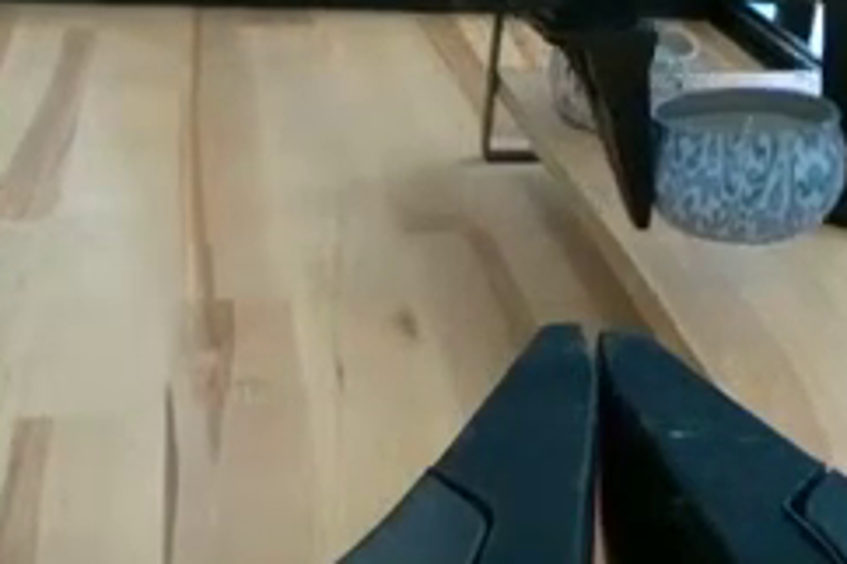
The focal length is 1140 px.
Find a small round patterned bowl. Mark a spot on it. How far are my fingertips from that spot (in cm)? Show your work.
Where the fingertips would meet: pixel (621, 394), depth: about 10.9 cm
Small round patterned bowl: pixel (750, 162), depth: about 32.2 cm
Ahead = object depth - fingertip depth = 32.2 - 10.9 = 21.3 cm
Right of the fingertips: about 5.7 cm
Down from the fingertips: about -2.9 cm
Straight-line distance = sqrt(ahead^2 + right^2 + down^2) = sqrt(21.3^2 + 5.7^2 + (-2.9)^2) = 22.2 cm
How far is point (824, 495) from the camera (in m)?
0.072
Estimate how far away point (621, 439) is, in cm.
8.7
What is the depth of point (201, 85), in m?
0.603
